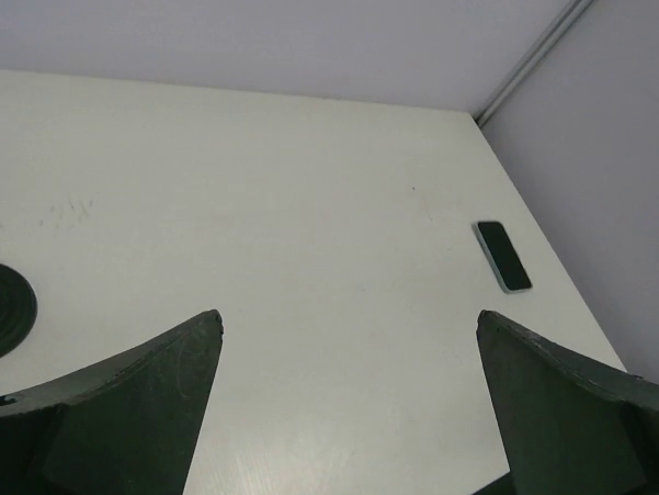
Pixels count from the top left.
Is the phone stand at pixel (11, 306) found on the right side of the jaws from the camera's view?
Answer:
no
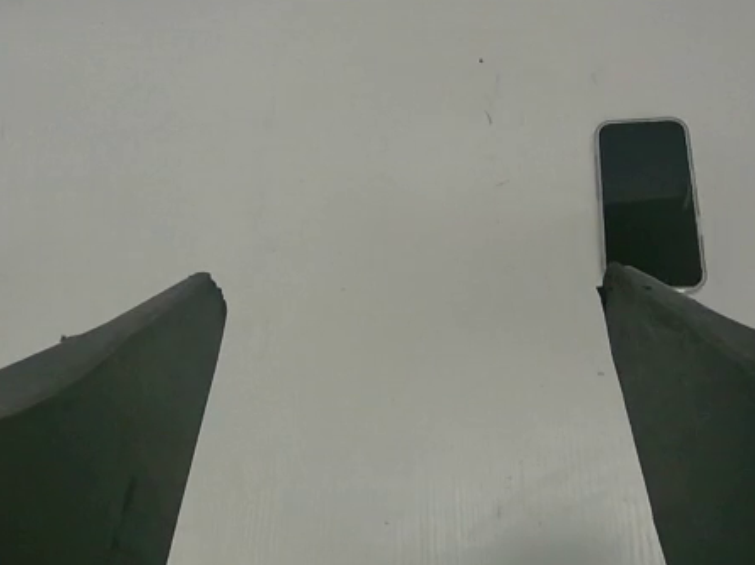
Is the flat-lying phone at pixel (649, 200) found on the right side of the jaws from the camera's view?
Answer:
yes
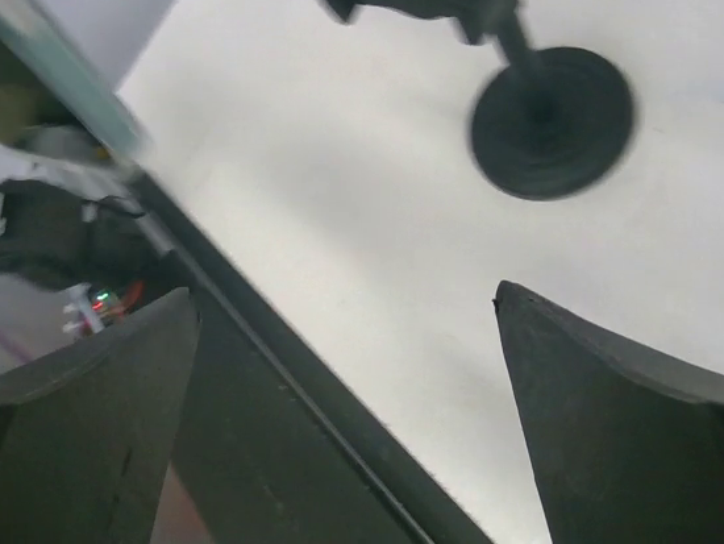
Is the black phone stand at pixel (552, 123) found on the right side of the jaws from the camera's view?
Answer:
yes
